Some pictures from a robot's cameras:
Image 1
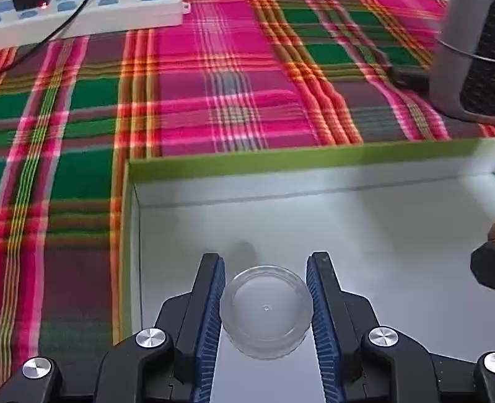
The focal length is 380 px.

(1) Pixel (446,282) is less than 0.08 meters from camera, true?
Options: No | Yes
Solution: No
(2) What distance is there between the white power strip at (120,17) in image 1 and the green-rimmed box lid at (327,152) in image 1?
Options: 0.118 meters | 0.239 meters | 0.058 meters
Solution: 0.239 meters
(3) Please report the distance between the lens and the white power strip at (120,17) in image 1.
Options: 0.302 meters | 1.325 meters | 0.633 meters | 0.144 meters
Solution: 0.302 meters
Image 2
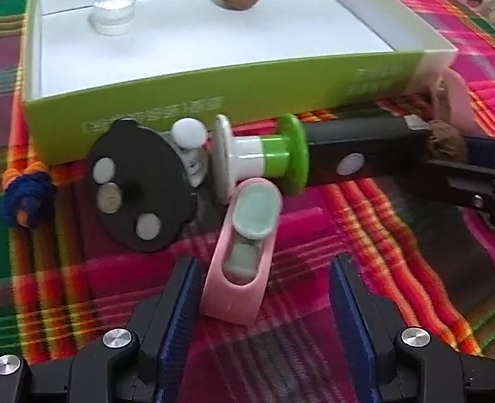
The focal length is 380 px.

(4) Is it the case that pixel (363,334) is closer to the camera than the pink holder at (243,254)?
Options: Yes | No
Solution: Yes
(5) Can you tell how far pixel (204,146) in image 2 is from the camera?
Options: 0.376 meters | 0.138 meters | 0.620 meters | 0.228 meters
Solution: 0.138 meters
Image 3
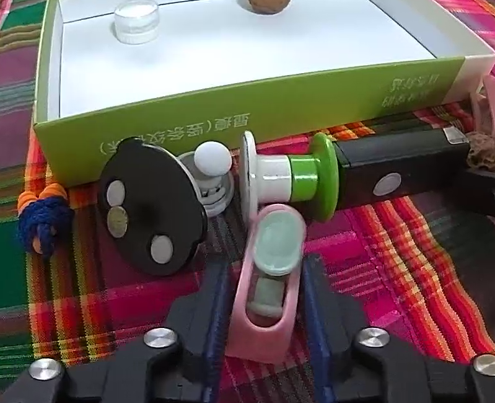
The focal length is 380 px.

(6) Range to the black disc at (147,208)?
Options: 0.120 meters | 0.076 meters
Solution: 0.120 meters
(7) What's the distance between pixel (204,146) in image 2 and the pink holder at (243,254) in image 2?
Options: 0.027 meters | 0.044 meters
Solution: 0.044 meters
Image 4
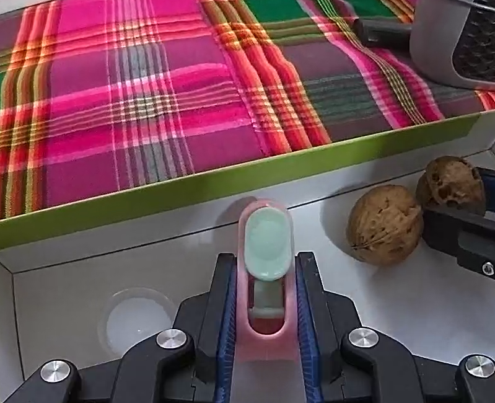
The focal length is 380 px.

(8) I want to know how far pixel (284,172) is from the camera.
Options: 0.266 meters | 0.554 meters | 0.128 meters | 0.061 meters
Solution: 0.128 meters
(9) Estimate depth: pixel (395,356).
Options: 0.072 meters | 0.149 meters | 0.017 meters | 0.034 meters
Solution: 0.072 meters
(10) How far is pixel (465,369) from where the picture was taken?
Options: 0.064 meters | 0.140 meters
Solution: 0.064 meters
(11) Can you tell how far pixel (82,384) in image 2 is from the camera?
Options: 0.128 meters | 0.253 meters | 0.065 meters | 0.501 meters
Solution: 0.065 meters
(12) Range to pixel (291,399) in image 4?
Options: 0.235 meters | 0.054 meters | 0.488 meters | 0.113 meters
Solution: 0.113 meters
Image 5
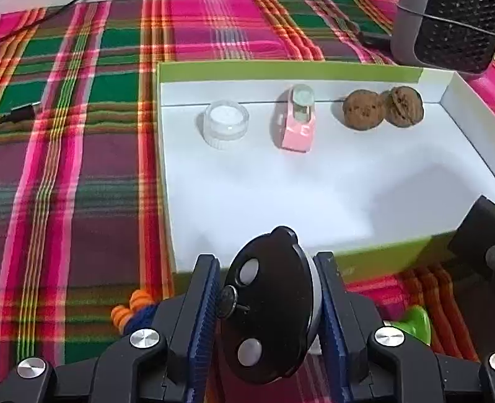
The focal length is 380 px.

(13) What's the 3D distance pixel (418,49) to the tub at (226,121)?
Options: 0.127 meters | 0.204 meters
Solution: 0.204 meters
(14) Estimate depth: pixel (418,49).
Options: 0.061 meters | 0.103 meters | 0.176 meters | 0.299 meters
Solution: 0.299 meters
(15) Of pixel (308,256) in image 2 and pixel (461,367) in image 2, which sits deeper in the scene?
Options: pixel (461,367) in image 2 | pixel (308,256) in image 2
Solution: pixel (308,256) in image 2
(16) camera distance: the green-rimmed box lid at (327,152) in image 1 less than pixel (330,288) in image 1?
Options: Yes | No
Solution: No
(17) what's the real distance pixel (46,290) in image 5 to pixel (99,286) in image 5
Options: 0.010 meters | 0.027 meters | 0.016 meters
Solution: 0.027 meters
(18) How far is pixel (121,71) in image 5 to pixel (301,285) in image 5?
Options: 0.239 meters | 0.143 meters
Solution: 0.239 meters
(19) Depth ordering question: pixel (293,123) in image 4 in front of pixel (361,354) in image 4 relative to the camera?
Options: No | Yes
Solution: No
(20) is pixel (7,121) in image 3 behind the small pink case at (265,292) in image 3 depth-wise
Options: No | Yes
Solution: Yes
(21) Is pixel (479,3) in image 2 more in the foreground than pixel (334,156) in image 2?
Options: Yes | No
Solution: No
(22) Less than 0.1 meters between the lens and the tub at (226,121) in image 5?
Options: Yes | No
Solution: No
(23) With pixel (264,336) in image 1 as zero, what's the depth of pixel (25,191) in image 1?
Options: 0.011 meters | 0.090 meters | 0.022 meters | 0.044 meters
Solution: 0.090 meters
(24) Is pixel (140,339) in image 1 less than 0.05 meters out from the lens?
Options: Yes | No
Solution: No
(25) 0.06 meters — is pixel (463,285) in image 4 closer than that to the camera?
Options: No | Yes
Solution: No
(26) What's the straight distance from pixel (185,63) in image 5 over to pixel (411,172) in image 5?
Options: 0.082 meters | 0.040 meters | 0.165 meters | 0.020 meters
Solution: 0.165 meters
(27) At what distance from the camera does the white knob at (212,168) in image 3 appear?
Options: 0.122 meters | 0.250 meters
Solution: 0.122 meters
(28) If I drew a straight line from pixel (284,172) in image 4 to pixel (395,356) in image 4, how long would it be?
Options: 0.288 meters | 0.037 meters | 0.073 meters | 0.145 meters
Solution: 0.073 meters
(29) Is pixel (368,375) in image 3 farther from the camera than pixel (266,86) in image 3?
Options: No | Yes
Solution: No
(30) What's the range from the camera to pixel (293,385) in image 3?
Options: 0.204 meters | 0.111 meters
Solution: 0.111 meters
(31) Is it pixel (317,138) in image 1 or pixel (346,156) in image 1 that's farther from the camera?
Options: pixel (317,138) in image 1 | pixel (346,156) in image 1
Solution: pixel (317,138) in image 1
